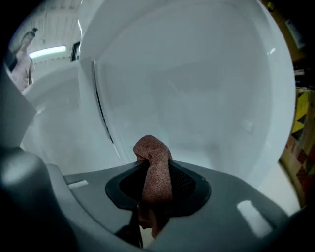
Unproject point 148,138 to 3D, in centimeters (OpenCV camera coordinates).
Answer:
(-1.5, 2.2, 10.7)

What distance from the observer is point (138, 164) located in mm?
83

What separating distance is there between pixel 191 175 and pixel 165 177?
34mm

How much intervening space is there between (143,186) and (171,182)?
0.04 metres

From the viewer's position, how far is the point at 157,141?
105 mm

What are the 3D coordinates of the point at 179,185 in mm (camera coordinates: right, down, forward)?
(23, 68, 66)

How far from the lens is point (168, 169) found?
0.09 meters

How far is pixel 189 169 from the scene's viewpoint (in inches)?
2.62

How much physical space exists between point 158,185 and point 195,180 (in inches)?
1.79

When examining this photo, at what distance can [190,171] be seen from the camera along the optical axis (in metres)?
0.06

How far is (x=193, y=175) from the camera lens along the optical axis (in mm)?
56

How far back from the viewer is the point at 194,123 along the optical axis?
0.711ft

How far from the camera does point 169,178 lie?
0.254 feet

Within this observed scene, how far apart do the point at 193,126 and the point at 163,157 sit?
0.17 m

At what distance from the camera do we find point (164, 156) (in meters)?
0.10

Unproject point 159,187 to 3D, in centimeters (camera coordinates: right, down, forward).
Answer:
(0.1, 7.4, 7.1)

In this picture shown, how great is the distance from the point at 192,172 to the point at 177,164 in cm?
2.1
